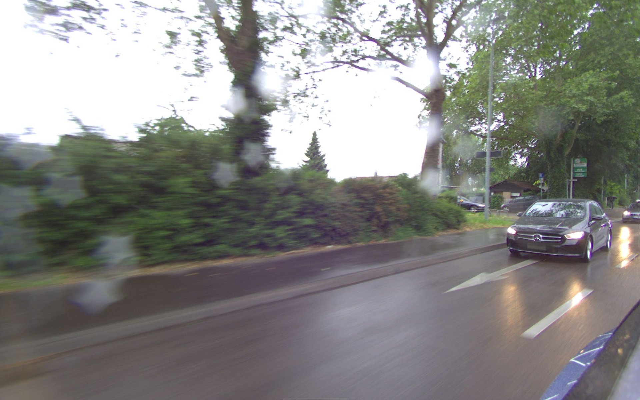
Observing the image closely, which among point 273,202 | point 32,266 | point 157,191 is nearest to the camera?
point 32,266

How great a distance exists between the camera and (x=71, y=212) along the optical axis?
17.1ft

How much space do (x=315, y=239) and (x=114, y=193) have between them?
484 centimetres

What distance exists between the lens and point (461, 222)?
46.3 ft

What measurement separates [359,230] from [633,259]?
6845 millimetres

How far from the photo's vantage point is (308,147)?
50745 millimetres

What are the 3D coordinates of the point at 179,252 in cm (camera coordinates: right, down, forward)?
(-269, 106, 654)

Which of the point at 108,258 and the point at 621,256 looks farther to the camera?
the point at 621,256

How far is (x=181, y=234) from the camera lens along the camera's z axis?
632cm

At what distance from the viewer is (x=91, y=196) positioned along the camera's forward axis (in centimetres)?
562

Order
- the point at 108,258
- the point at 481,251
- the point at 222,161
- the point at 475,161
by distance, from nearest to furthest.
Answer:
the point at 108,258
the point at 222,161
the point at 481,251
the point at 475,161

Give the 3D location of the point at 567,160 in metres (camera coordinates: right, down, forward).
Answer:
(23.66, -3.23, 31.07)

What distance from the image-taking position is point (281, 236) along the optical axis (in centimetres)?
803

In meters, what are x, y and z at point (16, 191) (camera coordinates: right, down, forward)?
(-4.62, -0.08, 5.11)

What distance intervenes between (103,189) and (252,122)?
340 centimetres

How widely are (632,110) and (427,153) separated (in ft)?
71.2

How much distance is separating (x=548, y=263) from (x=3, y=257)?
1054 centimetres

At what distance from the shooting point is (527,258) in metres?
8.37

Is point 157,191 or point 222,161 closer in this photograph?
point 157,191

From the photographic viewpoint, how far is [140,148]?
7.14 metres

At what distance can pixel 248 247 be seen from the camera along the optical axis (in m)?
7.65

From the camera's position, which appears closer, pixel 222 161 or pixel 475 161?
pixel 222 161

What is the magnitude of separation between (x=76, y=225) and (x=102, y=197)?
658 mm
